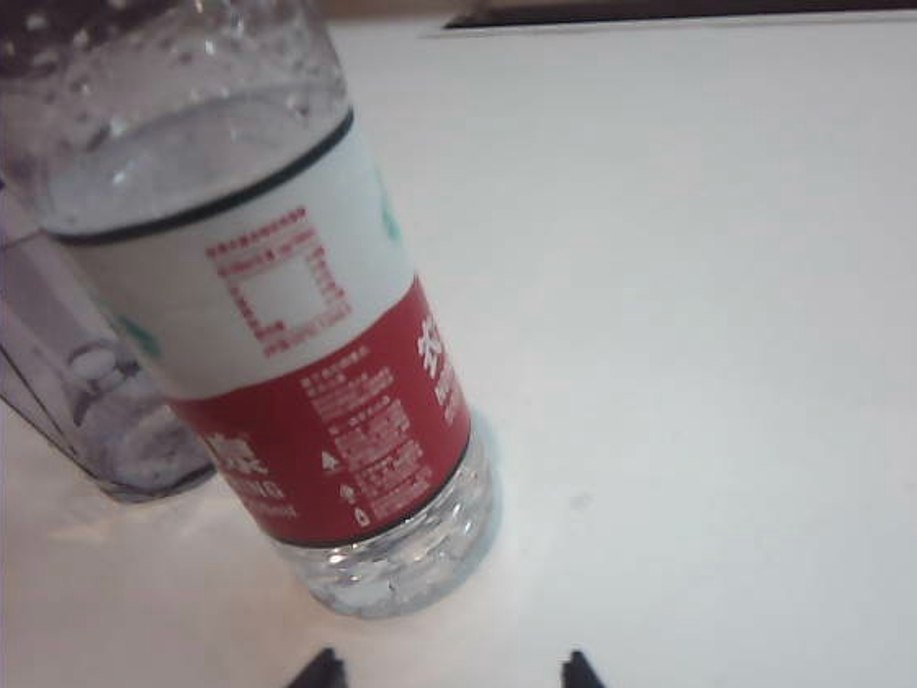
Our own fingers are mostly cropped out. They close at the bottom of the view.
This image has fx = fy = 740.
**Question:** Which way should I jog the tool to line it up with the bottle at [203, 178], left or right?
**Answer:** Left, judging by the image.

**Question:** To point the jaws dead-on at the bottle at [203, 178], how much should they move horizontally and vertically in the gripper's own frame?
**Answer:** Move 0.045 meters left and 0.048 meters up.

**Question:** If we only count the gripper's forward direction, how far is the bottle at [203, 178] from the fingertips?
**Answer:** Roughly 0.058 meters ahead of the tips.

